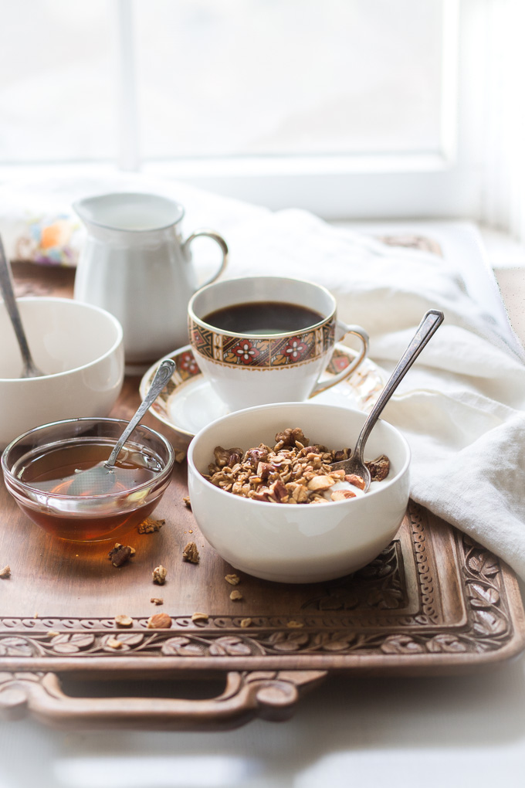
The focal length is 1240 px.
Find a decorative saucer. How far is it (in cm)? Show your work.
Location: (205, 403)
Edges: (142, 396), (385, 380)
Size in pixels = sqrt((385 - 142)**2 + (396 - 380)**2) = 244 px
Real size ~ 16.2 cm
Depth = focal length * real size / size in pixels = 1240 * 16.2 / 244 = 82.3 cm
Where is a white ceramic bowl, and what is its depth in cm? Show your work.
Location: (298, 524)
Edges: (190, 494), (407, 502)
Size in pixels = sqrt((407 - 190)**2 + (502 - 494)**2) = 217 px
Real size ~ 11.3 cm
Depth = focal length * real size / size in pixels = 1240 * 11.3 / 217 = 64.6 cm
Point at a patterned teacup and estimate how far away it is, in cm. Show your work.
Location: (267, 340)
Edges: (190, 331), (366, 349)
Size in pixels = sqrt((366 - 190)**2 + (349 - 331)**2) = 177 px
Real size ~ 11.1 cm
Depth = focal length * real size / size in pixels = 1240 * 11.1 / 177 = 77.8 cm
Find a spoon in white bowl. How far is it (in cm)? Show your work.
Location: (387, 392)
Edges: (348, 473), (436, 309)
Size in pixels = sqrt((436 - 348)**2 + (473 - 309)**2) = 186 px
Real size ~ 10.5 cm
Depth = focal length * real size / size in pixels = 1240 * 10.5 / 186 = 70.0 cm
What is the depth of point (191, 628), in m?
0.639
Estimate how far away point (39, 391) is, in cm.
74.3
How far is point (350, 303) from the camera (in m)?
0.901
